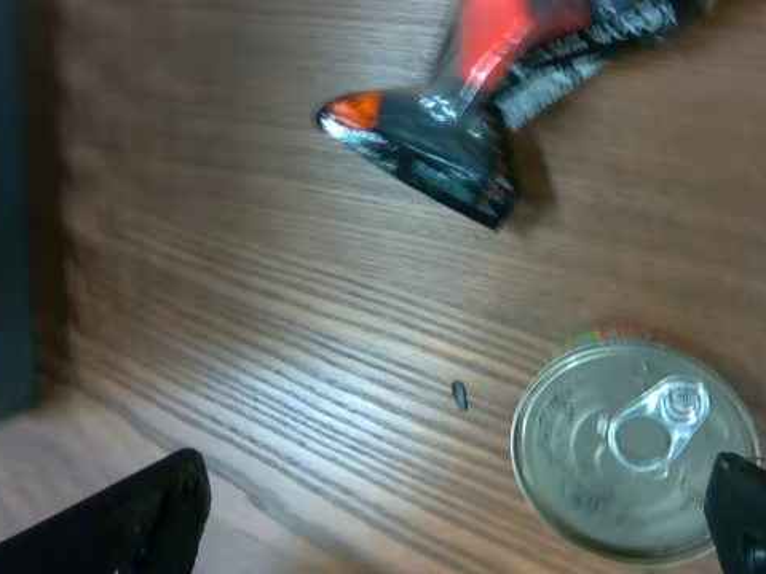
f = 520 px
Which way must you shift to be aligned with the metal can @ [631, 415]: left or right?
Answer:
Pretty sure it's right.
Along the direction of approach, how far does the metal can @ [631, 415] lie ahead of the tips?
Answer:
Approx. 0.062 m.
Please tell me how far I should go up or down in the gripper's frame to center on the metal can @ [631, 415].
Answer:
Move the gripper 0.036 m down.
